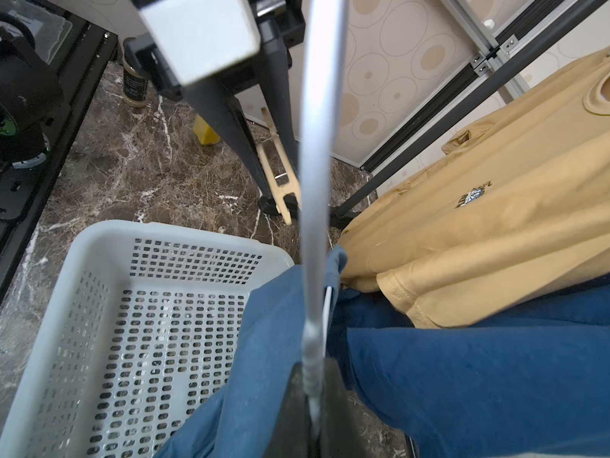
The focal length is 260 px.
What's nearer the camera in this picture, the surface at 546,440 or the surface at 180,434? The surface at 546,440
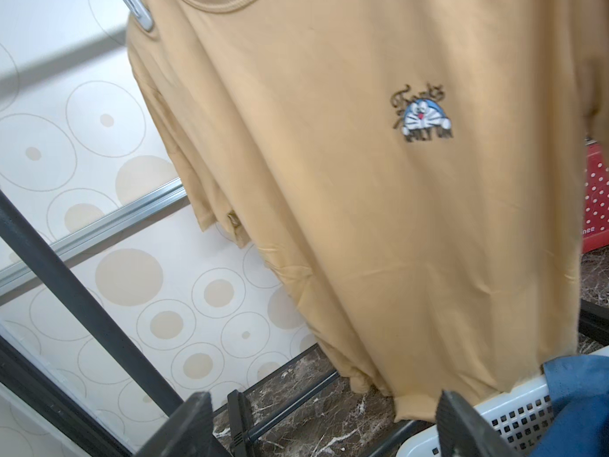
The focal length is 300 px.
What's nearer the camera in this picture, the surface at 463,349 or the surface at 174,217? The surface at 463,349
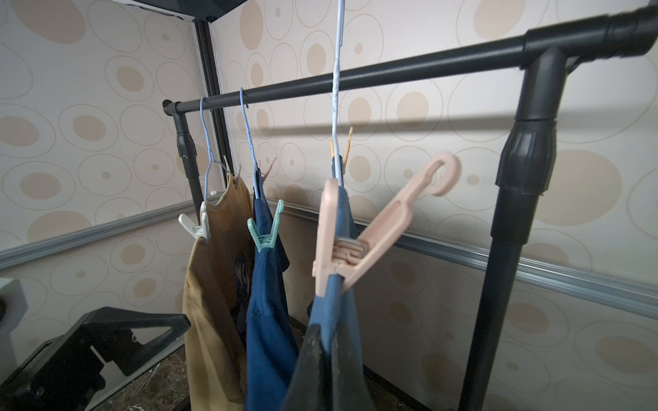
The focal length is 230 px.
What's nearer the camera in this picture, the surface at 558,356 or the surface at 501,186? The surface at 501,186
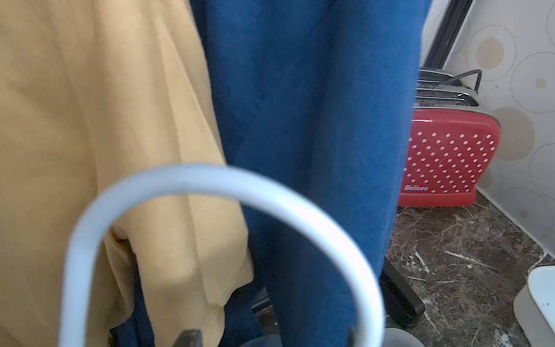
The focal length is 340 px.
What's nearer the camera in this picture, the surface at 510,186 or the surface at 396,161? The surface at 396,161
